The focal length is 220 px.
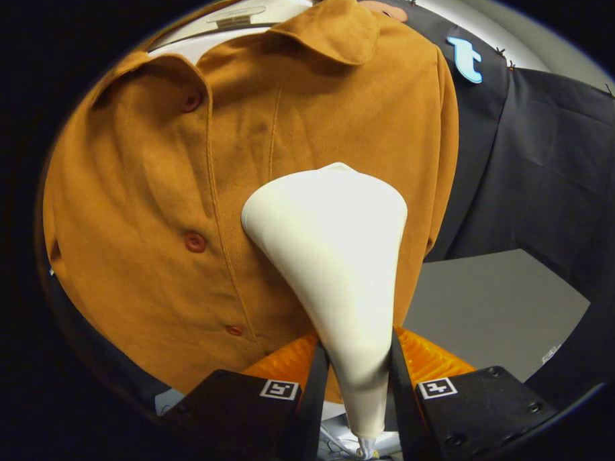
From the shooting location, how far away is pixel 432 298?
0.29 metres

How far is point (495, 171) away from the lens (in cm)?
68.8

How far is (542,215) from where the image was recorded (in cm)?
51.9

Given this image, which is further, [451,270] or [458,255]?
[458,255]

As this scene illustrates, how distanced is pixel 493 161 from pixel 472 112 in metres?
0.30

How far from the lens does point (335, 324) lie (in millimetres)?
102

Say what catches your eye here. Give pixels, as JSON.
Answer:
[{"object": "shirt", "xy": [146, 186]}]

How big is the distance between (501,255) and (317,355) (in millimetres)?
561

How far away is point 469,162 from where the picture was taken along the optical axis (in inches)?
27.03

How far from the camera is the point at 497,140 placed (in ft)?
2.11

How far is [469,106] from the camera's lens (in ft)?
1.77

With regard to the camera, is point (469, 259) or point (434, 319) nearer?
point (434, 319)

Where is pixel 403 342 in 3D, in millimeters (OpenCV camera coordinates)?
(51, 74, 101)

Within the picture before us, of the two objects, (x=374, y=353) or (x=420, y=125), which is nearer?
(x=374, y=353)

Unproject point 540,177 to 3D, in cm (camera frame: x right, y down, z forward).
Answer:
(96.2, -28.6, 50.4)

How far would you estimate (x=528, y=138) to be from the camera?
1.672ft

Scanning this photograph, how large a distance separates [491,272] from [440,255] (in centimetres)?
66.2

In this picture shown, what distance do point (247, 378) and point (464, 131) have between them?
96.1 cm
